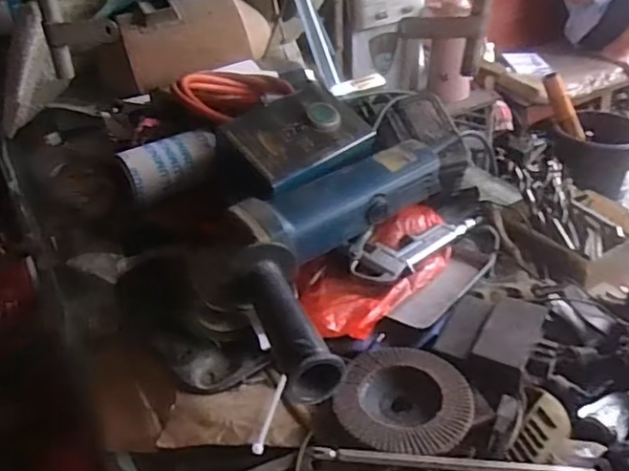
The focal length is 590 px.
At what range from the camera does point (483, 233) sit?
24.46 inches

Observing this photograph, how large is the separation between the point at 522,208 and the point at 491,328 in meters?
0.189

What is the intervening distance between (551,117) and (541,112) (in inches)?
1.71

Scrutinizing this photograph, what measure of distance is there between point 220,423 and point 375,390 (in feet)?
0.395

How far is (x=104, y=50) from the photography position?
950 mm

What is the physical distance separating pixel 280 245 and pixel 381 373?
5.06 inches

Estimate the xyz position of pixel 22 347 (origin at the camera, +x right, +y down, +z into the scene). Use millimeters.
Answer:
(-717, 274, 1412)

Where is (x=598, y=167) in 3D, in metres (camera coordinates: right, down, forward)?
(0.999, -0.245, 2.176)

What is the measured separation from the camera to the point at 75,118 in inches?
37.69

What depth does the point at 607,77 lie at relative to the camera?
8.488 feet

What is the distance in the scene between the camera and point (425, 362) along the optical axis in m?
0.471

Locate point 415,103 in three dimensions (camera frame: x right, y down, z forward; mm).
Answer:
(113, -150, 671)

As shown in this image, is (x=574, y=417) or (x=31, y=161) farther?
(x=31, y=161)

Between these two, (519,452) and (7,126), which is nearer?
(519,452)

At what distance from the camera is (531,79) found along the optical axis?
7.399 feet

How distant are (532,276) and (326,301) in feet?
0.643

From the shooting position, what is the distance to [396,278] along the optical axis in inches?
21.75

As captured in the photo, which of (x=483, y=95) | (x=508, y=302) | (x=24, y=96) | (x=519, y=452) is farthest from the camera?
(x=483, y=95)

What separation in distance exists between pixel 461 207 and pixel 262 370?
0.292m

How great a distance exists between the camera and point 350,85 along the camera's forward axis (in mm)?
709

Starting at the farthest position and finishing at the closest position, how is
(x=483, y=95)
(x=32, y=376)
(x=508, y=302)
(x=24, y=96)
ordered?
(x=483, y=95)
(x=32, y=376)
(x=24, y=96)
(x=508, y=302)

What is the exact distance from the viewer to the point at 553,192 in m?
0.632

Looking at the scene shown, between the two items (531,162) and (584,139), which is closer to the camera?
(584,139)
